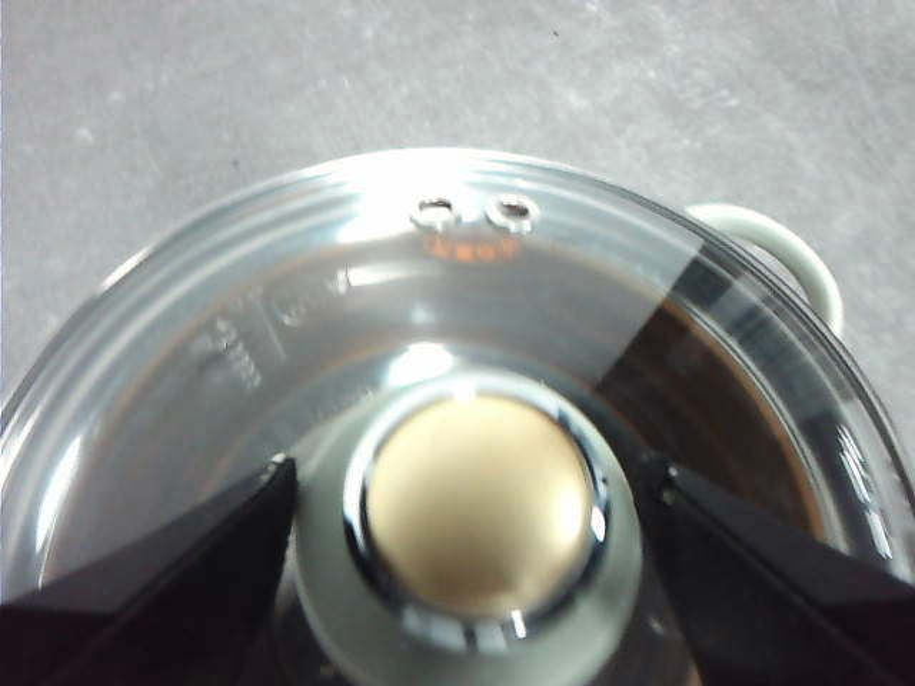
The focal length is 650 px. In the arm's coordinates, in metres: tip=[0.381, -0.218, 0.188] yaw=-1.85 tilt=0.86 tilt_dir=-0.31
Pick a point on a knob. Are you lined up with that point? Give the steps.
Knob: at (476, 500)
Going straight down, the gripper lands at: (468, 475)
Error right in the image: about 0.000 m
Error up in the image: about -0.010 m
Image right, in the arm's axes = (cos(yaw), sin(yaw)) = (cos(-1.85), sin(-1.85)) = (-0.276, -0.961)
Image up, in the arm's axes = (-sin(yaw), cos(yaw)) = (0.961, -0.276)
Move = error right * image right + error up * image up = 0.000 * (-0.276, -0.961) + (-0.010) * (0.961, -0.276) = (-0.010, 0.003) m
Goal = tip + move = (0.381, -0.218) + (-0.010, 0.003) = (0.371, -0.215) m
Distance to move = sqrt((-0.010)^2 + 0.003^2) = 0.010 m
Lined up (within 0.02 m)? 0.010 < 0.02, so yes
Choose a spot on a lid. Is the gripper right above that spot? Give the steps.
Lid: at (358, 285)
Going straight down, the gripper lands at: (468, 475)
Error right in the image: about -0.034 m
Error up in the image: about 0.074 m
Image right, in the arm's axes = (cos(yaw), sin(yaw)) = (cos(-1.85), sin(-1.85)) = (-0.276, -0.961)
Image up, in the arm's axes = (-sin(yaw), cos(yaw)) = (0.961, -0.276)
Move = error right * image right + error up * image up = -0.034 * (-0.276, -0.961) + 0.074 * (0.961, -0.276) = (0.080, 0.012) m
Goal = tip + move = (0.381, -0.218) + (0.080, 0.012) = (0.461, -0.206) m
Distance to move = sqrt(0.080^2 + 0.012^2) = 0.081 m
Lined up (within 0.02 m)? 0.081 >= 0.02, so no
